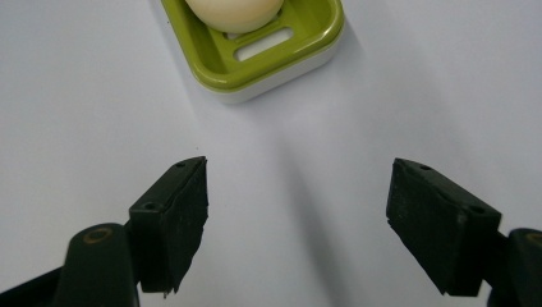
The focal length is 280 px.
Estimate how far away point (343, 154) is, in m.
0.176
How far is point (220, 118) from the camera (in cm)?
18.6
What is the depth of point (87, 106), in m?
0.195
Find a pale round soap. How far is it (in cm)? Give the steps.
Position in the image: (235, 15)
Opposite edges: (197, 16), (274, 16)
Size in pixels = 274 - 197 = 77 px
True size ≈ 4.6 cm
Depth = focal length * true size / size in pixels = 280 * 4.6 / 77 = 16.7 cm
